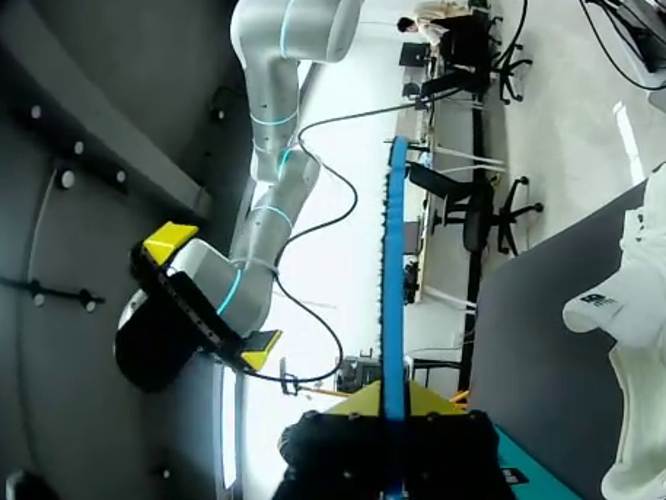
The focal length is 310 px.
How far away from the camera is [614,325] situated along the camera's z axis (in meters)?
0.113

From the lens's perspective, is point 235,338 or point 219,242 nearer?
point 235,338

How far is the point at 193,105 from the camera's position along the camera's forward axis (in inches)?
116.49

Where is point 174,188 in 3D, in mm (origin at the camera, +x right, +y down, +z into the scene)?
(-1514, -587, 2584)

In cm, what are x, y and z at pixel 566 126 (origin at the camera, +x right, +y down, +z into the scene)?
(143.9, -85.3, 143.9)

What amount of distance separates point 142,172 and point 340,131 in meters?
2.308

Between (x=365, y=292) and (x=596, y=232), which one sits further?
(x=365, y=292)

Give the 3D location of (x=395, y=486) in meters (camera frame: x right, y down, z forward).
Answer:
(0.016, 0.072, 0.073)

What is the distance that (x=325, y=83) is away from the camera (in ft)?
12.069

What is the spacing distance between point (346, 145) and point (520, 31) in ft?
7.713

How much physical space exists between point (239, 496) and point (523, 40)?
598.7 cm

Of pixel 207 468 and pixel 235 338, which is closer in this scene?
pixel 235 338

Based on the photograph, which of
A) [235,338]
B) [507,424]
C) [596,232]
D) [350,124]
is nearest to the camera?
[235,338]

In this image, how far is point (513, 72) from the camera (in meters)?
2.274

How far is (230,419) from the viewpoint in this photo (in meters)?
2.808

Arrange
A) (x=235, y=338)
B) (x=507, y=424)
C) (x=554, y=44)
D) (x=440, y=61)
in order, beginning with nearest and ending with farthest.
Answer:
(x=235, y=338) < (x=507, y=424) < (x=554, y=44) < (x=440, y=61)

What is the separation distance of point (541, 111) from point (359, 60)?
9.098 feet

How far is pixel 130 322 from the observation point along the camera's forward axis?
8.75 inches

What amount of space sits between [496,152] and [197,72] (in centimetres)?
345.7

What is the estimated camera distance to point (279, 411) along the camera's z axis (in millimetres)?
3004

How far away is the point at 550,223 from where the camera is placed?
163.8 centimetres

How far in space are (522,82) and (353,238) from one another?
7.697 feet

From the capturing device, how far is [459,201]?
2.141 meters
